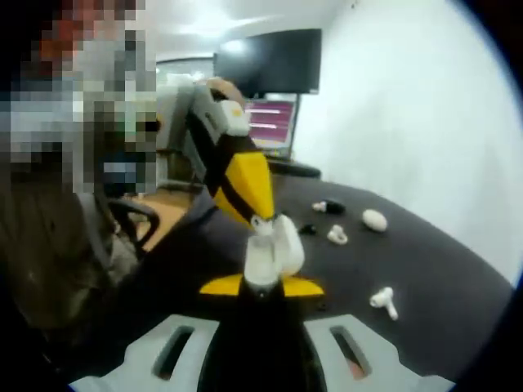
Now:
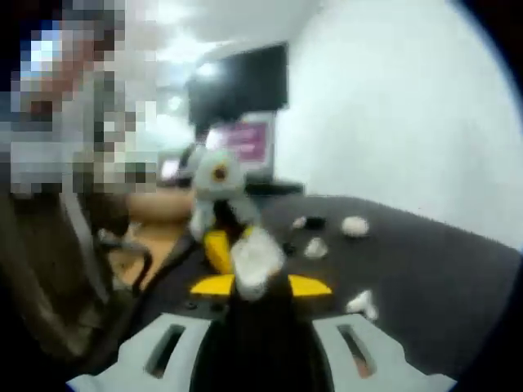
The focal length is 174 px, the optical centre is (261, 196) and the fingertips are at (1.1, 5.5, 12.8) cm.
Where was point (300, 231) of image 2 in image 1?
[320, 215]
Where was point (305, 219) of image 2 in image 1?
[324, 204]
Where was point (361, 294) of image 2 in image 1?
[383, 289]
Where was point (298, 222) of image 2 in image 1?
[318, 206]
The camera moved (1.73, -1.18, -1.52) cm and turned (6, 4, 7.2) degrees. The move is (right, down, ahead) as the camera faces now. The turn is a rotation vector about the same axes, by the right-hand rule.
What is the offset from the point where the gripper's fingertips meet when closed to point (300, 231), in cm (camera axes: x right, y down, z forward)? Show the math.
In image 1: (320, 215)
Lens distortion: too large to triangulate
Estimated depth ≈ 33.2 cm
Right of the camera ≈ 7.7 cm
Down from the camera ≈ 6.9 cm
Offset = (right, down, depth) - fingertips = (7.7, 6.9, 33.2) - (1.1, 5.5, 12.8) = (6.6, 1.4, 20.4) cm
Would the fingertips close on that exact spot? no
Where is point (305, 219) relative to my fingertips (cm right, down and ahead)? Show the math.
In image 1: (324, 204)
Lens distortion: small
With the camera's turn undone = (324, 204) rotated by (-6, -4, -7.2) degrees = (313, 215)
Shift in x = 313 - 305 = 8 px, too small to triangulate
Estimated depth ≈ 35.8 cm
Right of the camera ≈ 9.3 cm
Down from the camera ≈ 4.8 cm
Offset = (right, down, depth) - fingertips = (9.3, 4.8, 35.8) - (1.1, 5.5, 12.8) = (8.2, -0.7, 23.0) cm
Would the fingertips close on that exact spot? no
